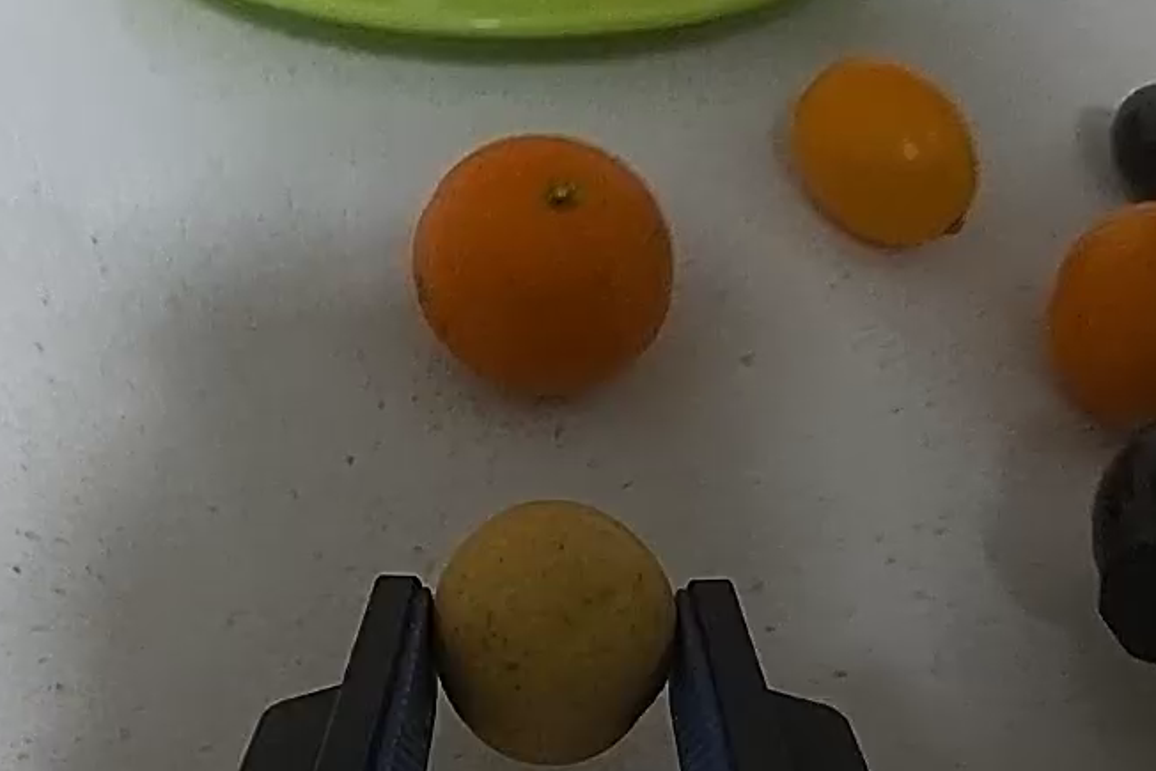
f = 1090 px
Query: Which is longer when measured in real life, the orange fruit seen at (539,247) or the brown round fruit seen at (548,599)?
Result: The orange fruit
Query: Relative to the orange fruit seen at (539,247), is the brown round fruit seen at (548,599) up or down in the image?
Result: Down
